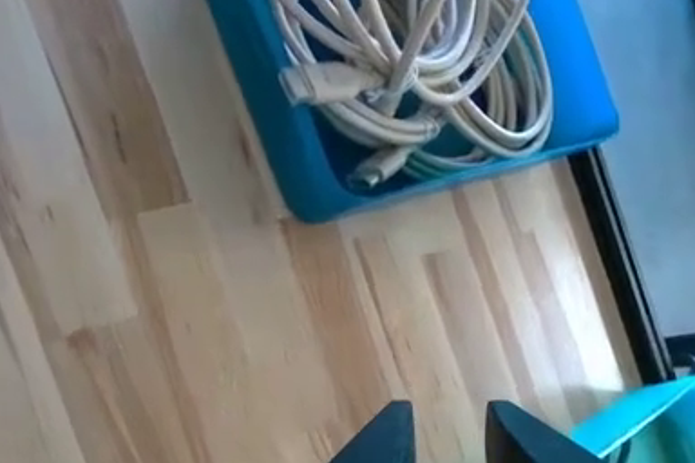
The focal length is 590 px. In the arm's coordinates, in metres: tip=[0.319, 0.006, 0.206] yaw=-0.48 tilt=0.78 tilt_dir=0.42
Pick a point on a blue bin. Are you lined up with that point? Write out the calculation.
Blue bin: pixel (312, 158)
Going straight down, the gripper lands at: (193, 442)
Error right in the image ≈ 0.037 m
Error up in the image ≈ 0.142 m
Image right, in the arm's axes = (cos(yaw), sin(yaw)) = (cos(-0.48), sin(-0.48)) = (0.887, -0.462)
Image up, in the arm's axes = (-sin(yaw), cos(yaw)) = (0.462, 0.887)
Move = error right * image right + error up * image up = 0.037 * (0.887, -0.462) + 0.142 * (0.462, 0.887) = (0.098, 0.109) m
New position = tip + move = (0.319, 0.006) + (0.098, 0.109) = (0.417, 0.115) m
Length of the move = sqrt(0.098^2 + 0.109^2) = 0.147 m
Lined up (within 0.02 m)? 0.147 >= 0.02, so no
